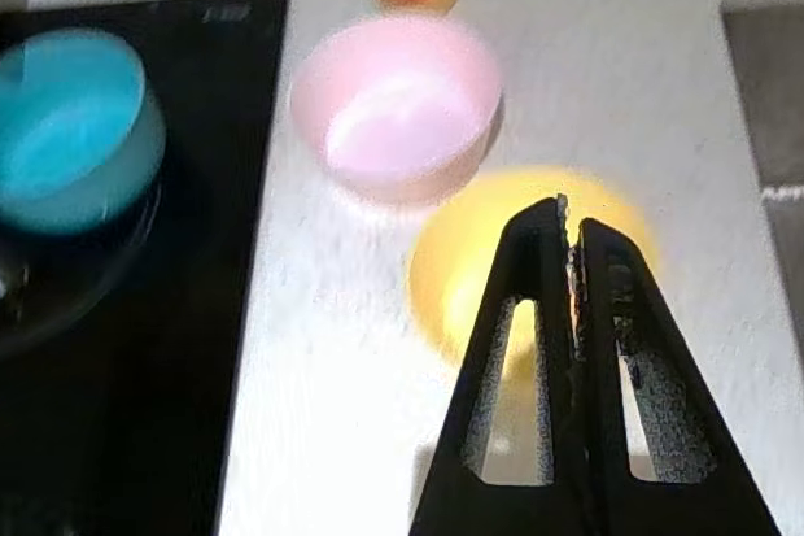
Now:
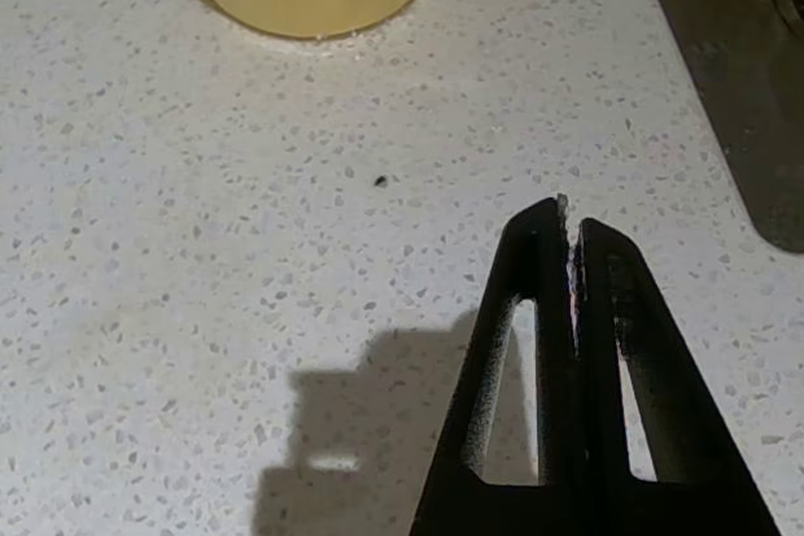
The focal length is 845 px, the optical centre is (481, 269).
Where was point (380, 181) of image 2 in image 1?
hidden
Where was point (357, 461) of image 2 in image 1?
out of view
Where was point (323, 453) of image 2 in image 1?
out of view
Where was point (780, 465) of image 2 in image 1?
out of view
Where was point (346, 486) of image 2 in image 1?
out of view
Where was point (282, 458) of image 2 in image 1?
out of view
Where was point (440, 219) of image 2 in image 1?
out of view
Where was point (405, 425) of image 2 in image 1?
out of view
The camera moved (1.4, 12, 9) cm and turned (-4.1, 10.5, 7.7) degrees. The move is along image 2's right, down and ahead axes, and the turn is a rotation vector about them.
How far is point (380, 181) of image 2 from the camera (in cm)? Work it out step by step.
In image 1: hidden, so can't triangulate
Estimated depth ≈ 29.9 cm
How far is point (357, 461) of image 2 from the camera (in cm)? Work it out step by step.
In image 1: out of view, so can't triangulate
Estimated depth ≈ 25.9 cm
